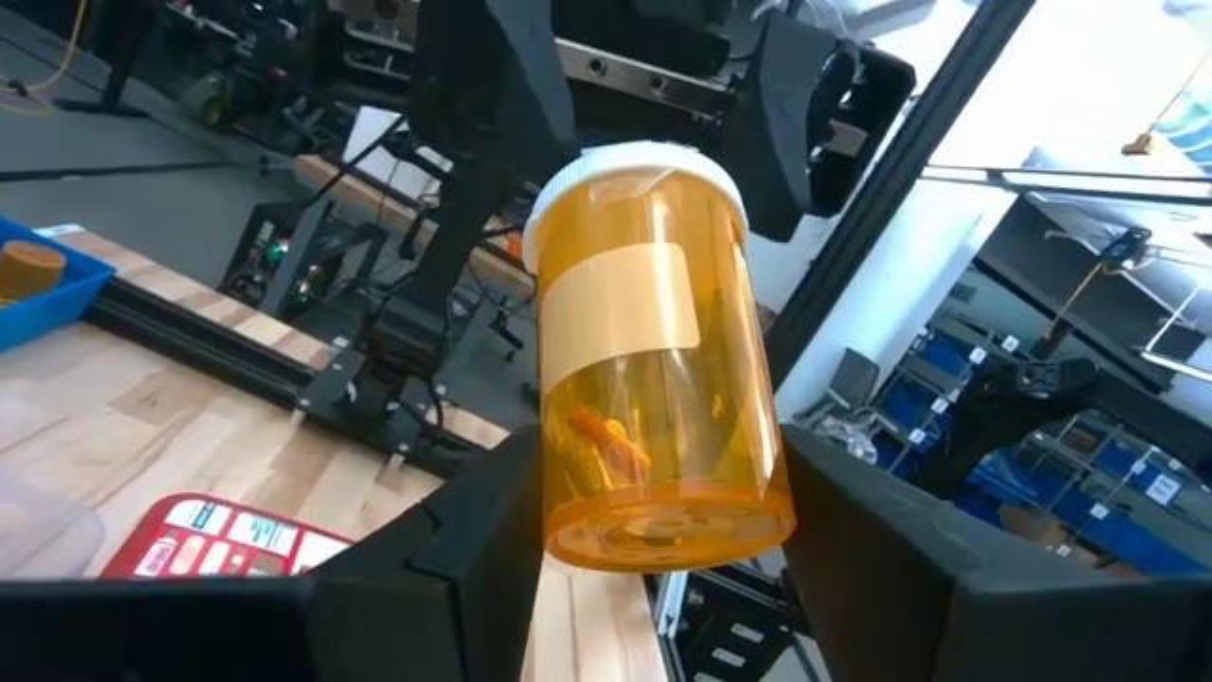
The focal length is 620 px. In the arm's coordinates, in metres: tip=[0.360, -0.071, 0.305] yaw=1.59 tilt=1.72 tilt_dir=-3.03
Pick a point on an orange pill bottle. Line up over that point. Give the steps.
Orange pill bottle: pixel (652, 360)
Spot straight below the gripper: (666, 453)
Offset right in the picture ~ -0.012 m
Offset up in the picture ~ -0.014 m, after correcting for the viewing angle (in raw pixels, the point is above the landing spot)
Picture right, in the arm's axes = (cos(yaw), sin(yaw)) = (cos(1.59), sin(1.59)) = (-0.019, 1.000)
Picture up, in the arm's axes = (-sin(yaw), cos(yaw)) = (-1.000, -0.019)
Move = offset right * picture right + offset up * picture up = -0.012 * (-0.019, 1.000) + (-0.014) * (-1.000, -0.019) = (0.014, -0.012) m
New position = tip + move = (0.360, -0.071) + (0.014, -0.012) = (0.374, -0.083) m
Distance to move = sqrt(0.014**2 + (-0.012)**2) = 0.018 m
Lined up before the move (within 0.02 m)? 0.018 < 0.02, so yes
